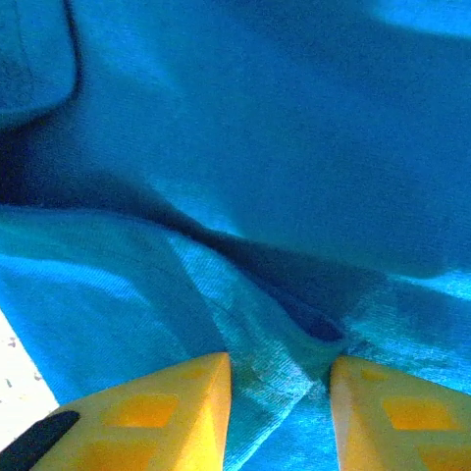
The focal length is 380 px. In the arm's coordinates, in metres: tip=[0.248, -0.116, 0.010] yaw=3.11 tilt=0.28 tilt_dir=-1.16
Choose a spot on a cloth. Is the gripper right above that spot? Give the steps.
Cloth: pixel (311, 182)
Where the gripper would land: (278, 375)
Gap right in the picture: about 0.008 m
Gap up in the picture: about 0.047 m
Picture right, in the arm's axes = (cos(yaw), sin(yaw)) = (cos(3.11), sin(3.11)) = (-1.000, 0.032)
Picture up, in the arm's axes = (-sin(yaw), cos(yaw)) = (-0.032, -1.000)
Move = gap right * picture right + gap up * picture up = 0.008 * (-1.000, 0.032) + 0.047 * (-0.032, -1.000) = (-0.010, -0.047) m
Goal = tip + move = (0.248, -0.116) + (-0.010, -0.047) = (0.238, -0.163) m
Length of the move = sqrt((-0.010)^2 + (-0.047)^2) = 0.048 m
Lined up (within 0.02 m)? 0.048 >= 0.02, so no
